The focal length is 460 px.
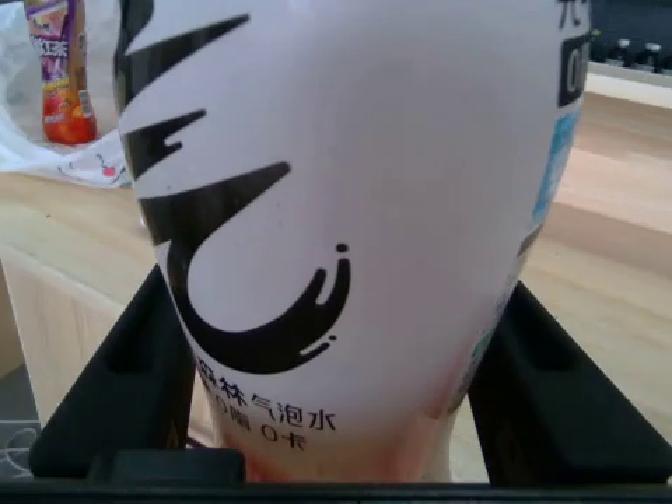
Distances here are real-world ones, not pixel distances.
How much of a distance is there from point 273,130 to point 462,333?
44 millimetres

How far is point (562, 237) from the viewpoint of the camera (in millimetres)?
544

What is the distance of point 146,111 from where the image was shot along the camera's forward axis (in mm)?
60

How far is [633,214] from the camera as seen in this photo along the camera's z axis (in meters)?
0.609

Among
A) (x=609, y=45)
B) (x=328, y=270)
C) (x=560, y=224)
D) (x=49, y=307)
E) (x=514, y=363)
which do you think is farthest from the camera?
(x=609, y=45)

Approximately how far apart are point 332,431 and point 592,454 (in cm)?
3.8

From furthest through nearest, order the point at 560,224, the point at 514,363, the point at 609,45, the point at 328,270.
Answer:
the point at 609,45 > the point at 560,224 > the point at 514,363 > the point at 328,270

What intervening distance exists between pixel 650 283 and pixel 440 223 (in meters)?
0.521

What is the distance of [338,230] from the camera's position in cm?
6.1

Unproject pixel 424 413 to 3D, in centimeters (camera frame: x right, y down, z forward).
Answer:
(1.5, 2.8, 8.3)

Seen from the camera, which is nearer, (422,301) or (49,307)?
(422,301)

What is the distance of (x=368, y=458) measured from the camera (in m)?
0.084

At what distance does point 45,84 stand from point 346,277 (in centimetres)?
61.9

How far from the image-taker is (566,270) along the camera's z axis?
0.486 m

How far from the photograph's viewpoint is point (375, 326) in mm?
69

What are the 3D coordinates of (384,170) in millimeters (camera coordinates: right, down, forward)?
(6, -10, 57)

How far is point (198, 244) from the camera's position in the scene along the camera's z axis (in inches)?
2.60

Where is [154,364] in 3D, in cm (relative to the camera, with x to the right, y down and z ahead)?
(-3.3, 2.0, 8.1)

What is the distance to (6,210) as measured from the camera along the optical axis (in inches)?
16.64

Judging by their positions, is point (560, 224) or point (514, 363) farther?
point (560, 224)

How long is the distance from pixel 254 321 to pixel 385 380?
0.023 metres

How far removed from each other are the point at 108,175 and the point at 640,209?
0.626 metres

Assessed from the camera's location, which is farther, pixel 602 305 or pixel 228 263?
pixel 602 305
